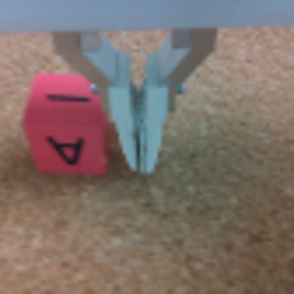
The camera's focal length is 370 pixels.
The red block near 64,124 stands 3.7 centimetres high.
